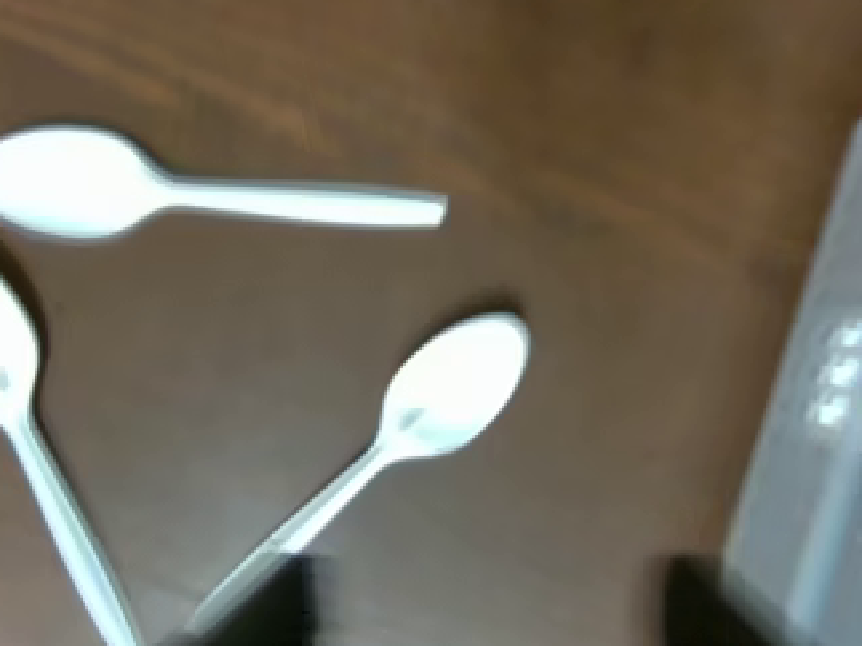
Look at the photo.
From the tips of the fingers, how far forward along the approach axis is the white plastic spoon at (65, 180)? Use centimeters.
Answer: 22.9
For alignment with the white plastic spoon at (65, 180), what lateral step should the arm take? Use centimeters.
Answer: left by 15.0
